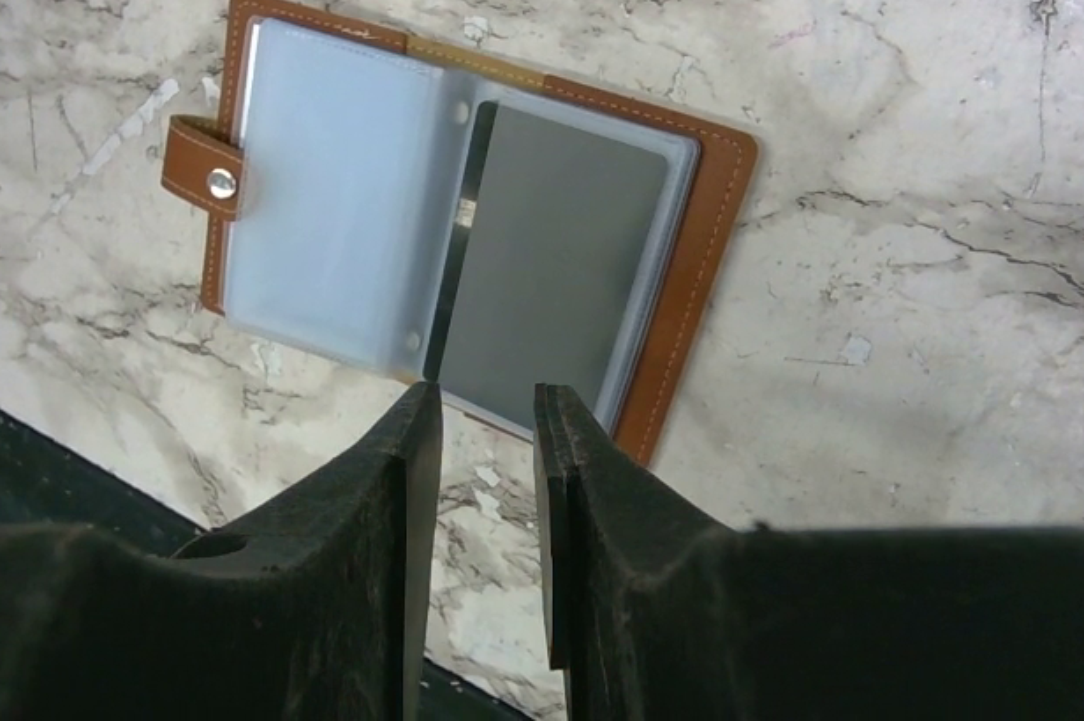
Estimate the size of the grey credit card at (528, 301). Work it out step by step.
True size ≈ 8.4 cm
Opposite edges: (495, 414), (579, 131)
Size in the image = √((579 − 495)² + (414 − 131)²) = 295 px
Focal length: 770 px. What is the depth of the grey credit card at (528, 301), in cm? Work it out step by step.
Depth = focal length × true size / size in the image = 770 × 8.4 / 295 = 21.9 cm
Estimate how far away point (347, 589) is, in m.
0.065
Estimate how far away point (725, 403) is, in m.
0.205
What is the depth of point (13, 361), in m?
0.338
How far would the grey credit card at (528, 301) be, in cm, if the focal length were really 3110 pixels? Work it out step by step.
Depth = focal length × true size / size in the image = 3110 × 8.4 / 295 = 88.6 cm
